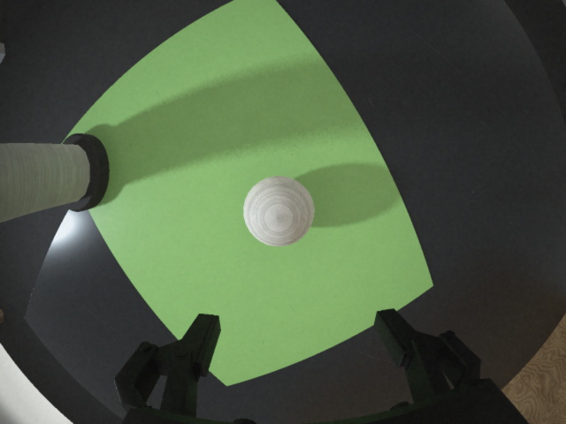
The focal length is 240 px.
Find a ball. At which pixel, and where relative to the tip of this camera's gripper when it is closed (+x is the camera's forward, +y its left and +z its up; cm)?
(279, 211), offset (6.2, 1.0, 5.1)

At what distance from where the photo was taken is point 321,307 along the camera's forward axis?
0.239m

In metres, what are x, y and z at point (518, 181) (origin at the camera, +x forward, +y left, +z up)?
(0.217, -0.341, 0.044)

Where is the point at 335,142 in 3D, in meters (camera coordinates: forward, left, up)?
(0.207, -0.048, 0.064)

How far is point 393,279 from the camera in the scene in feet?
0.770

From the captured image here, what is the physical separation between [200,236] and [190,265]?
3.5cm

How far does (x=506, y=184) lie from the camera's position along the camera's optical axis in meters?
0.218

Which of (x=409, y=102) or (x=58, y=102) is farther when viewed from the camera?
(x=58, y=102)

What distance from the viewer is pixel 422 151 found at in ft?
0.692

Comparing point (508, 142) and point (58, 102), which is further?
point (58, 102)

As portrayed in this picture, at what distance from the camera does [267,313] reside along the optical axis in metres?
0.239

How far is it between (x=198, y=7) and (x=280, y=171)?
1.023 meters

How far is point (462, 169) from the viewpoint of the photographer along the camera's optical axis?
8.44 inches

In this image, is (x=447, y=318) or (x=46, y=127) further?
(x=46, y=127)

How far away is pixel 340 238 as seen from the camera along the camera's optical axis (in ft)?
0.737

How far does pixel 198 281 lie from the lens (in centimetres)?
23.1

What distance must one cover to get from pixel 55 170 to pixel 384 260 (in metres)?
0.334

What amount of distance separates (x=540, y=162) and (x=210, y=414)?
2.288ft
